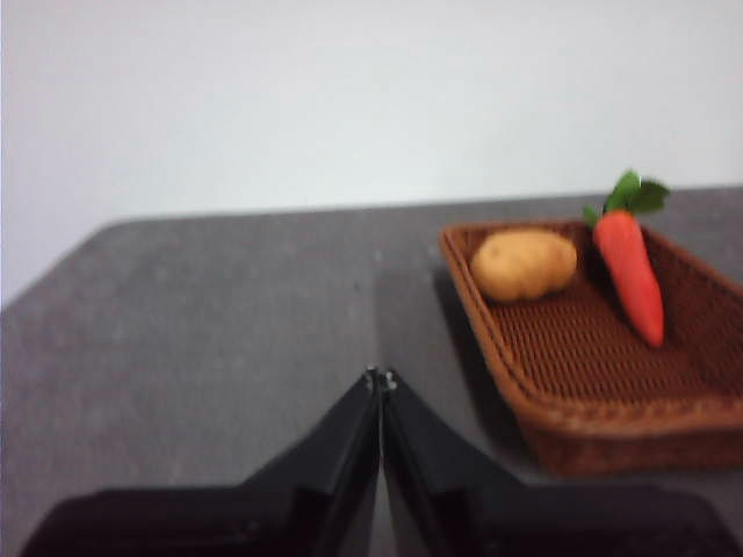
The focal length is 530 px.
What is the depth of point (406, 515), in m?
0.093
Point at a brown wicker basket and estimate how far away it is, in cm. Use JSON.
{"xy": [574, 391], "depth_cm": 35.3}
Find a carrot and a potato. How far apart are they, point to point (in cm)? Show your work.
Carrot: at (618, 232), depth: about 46.2 cm
Potato: at (519, 263), depth: about 44.0 cm
Gap across the image: about 9.6 cm
Depth gap = 46.2 - 44.0 = 2.2 cm
Distance = sqrt(gap across the image^2 + depth gap^2) = sqrt(9.6^2 + 2.2^2) = 9.8 cm
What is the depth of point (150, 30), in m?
0.650
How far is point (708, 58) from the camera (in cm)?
72.3
